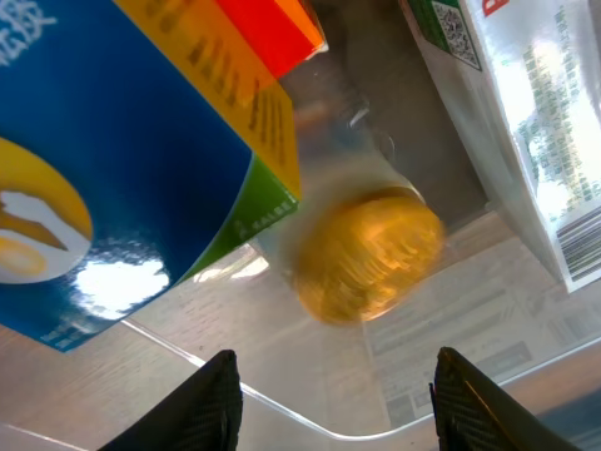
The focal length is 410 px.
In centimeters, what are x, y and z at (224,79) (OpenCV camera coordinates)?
(-1.1, -2.1, 6.1)

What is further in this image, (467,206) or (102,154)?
(467,206)

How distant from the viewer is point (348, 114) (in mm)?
143

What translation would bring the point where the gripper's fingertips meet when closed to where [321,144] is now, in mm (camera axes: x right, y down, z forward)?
(-1, -64, 55)

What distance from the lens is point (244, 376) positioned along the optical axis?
0.233 m

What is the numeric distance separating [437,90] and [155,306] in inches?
6.04

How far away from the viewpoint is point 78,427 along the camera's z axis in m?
0.253

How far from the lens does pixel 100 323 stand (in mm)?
75

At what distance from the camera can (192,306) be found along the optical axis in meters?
0.197

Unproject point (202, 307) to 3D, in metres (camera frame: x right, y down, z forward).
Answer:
(-0.046, 0.039, 0.198)

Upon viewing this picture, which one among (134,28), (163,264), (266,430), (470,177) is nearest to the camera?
(134,28)

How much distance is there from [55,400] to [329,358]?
151 mm

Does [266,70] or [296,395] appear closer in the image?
[266,70]

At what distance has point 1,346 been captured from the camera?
0.205 m

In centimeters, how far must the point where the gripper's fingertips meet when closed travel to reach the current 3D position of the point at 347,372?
15.3

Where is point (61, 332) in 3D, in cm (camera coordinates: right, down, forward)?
(-4.2, 1.9, 7.5)

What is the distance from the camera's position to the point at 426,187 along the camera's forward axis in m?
0.162

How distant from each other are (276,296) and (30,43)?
160 mm

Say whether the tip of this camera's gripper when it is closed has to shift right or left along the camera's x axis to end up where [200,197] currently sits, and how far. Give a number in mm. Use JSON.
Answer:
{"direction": "left", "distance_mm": 23}

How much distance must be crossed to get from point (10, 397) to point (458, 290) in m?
0.242

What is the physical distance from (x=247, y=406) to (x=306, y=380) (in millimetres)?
43

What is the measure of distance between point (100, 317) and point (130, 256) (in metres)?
0.017

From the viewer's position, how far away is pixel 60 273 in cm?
6.6

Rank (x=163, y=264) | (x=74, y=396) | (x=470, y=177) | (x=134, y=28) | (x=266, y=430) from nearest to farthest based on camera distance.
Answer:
(x=134, y=28)
(x=163, y=264)
(x=470, y=177)
(x=74, y=396)
(x=266, y=430)

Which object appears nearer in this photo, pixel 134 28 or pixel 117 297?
pixel 134 28

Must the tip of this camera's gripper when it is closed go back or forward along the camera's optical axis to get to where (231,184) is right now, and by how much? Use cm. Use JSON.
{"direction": "back", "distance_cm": 3.6}

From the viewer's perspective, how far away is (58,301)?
0.070 metres
